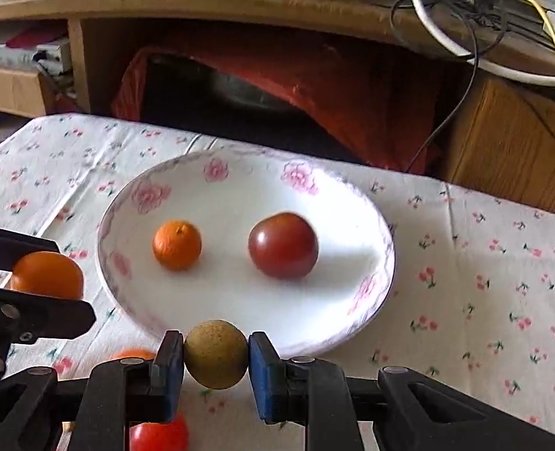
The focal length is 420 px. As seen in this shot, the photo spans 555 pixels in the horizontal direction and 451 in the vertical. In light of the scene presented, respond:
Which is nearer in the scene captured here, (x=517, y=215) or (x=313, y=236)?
(x=313, y=236)

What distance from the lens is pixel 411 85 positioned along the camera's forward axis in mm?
492

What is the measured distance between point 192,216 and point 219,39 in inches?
9.78

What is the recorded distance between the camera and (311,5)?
29.7 cm

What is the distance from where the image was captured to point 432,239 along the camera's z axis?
0.303 m

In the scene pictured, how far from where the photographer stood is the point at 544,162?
12.36 inches

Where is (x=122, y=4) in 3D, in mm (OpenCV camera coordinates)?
(-128, -194, 316)

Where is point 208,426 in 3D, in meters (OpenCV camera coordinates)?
(-0.031, 0.098, 0.190)

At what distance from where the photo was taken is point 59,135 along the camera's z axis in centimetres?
36.0

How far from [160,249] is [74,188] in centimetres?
11.9

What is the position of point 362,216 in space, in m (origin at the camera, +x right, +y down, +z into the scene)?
(0.057, -0.006, 0.280)

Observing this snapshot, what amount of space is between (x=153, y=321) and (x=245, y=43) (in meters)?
0.335

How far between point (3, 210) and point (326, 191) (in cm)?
24.5

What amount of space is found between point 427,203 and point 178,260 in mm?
199

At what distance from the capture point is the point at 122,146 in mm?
351

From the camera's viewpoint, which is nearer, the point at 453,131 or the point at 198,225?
the point at 198,225

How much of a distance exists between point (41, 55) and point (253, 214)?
1.056 feet

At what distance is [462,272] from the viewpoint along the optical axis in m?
0.283

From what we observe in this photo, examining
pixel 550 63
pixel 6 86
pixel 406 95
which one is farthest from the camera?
pixel 406 95

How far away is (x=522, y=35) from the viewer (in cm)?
33.8

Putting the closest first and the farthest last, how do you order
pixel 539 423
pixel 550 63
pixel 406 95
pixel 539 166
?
pixel 539 423
pixel 550 63
pixel 539 166
pixel 406 95

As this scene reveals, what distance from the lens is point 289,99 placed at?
1.263 feet
